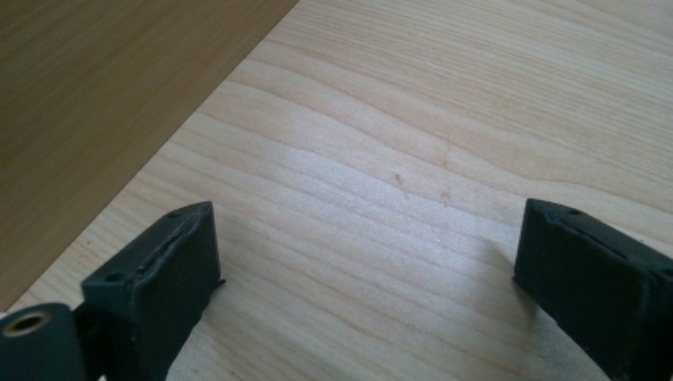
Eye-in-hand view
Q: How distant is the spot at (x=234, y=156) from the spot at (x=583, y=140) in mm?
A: 122 mm
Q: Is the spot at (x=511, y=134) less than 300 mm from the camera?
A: yes
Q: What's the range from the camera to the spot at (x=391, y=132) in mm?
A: 122 mm
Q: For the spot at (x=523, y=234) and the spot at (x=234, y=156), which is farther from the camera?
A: the spot at (x=234, y=156)
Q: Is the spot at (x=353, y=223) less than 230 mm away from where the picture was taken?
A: yes
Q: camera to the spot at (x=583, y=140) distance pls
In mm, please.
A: 120 mm
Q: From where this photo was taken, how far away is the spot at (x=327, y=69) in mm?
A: 138 mm
